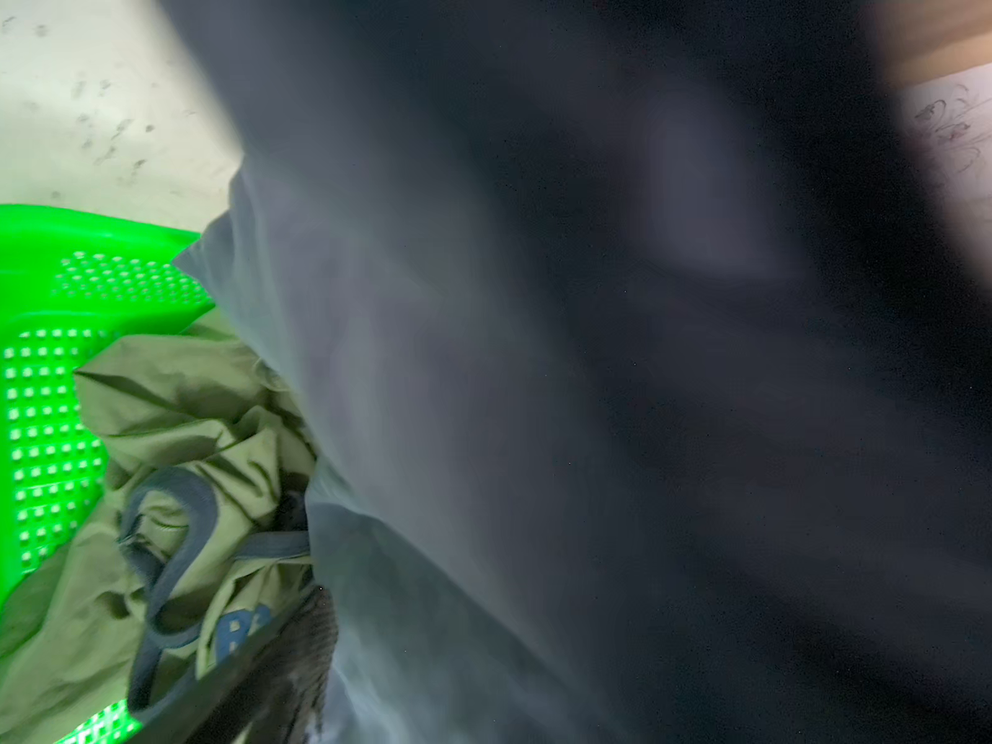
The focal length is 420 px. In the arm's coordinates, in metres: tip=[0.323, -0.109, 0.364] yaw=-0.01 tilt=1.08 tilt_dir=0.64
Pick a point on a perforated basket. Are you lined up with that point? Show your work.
Perforated basket: pixel (66, 280)
Where the gripper would land, going straight down: (153, 485)
Gap right in the image: about -0.040 m
Gap up in the image: about 0.114 m
Image right, in the arm's axes = (cos(yaw), sin(yaw)) = (cos(-0.01), sin(-0.01)) = (1.000, -0.010)
Image up, in the arm's axes = (-sin(yaw), cos(yaw)) = (0.010, 1.000)
Move = gap right * image right + gap up * image up = -0.040 * (1.000, -0.010) + 0.114 * (0.010, 1.000) = (-0.039, 0.114) m
Goal = tip + move = (0.323, -0.109) + (-0.039, 0.114) = (0.284, 0.005) m
Length of the move = sqrt((-0.039)^2 + 0.114^2) = 0.120 m
Lined up (within 0.02 m)? 0.120 >= 0.02, so no
